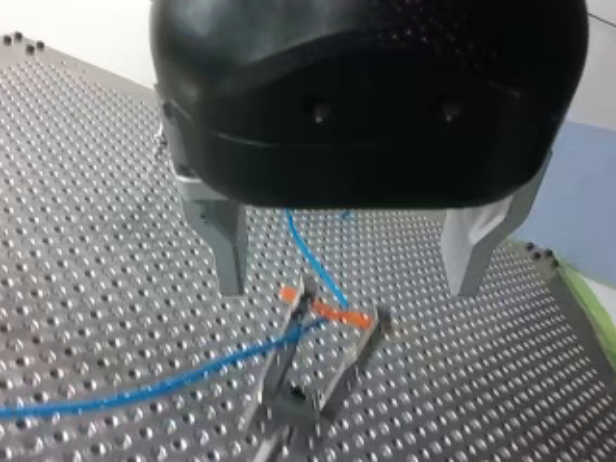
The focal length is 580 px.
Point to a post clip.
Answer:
[351, 316]

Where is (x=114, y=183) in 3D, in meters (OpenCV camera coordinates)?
(-0.181, -0.044, 0.548)

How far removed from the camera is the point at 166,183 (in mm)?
590

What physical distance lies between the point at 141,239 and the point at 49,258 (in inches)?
3.27

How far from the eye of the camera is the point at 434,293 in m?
0.61

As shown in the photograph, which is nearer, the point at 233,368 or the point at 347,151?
the point at 347,151

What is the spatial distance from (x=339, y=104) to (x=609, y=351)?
0.69 meters

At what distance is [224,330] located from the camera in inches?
16.90

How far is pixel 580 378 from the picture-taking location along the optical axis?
576 mm

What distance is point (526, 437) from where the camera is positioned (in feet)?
1.51

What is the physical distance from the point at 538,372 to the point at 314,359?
243 millimetres

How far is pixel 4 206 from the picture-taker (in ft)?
1.49

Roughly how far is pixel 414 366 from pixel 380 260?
167 mm

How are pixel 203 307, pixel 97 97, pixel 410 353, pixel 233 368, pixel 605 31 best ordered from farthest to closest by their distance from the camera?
pixel 605 31 > pixel 97 97 > pixel 410 353 > pixel 203 307 > pixel 233 368

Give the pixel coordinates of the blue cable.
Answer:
[131,395]

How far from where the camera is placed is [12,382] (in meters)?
0.32

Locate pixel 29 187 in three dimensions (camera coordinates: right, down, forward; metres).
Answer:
(-0.232, -0.036, 0.489)

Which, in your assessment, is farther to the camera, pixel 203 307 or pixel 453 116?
pixel 203 307

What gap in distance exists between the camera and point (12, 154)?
52.2 centimetres
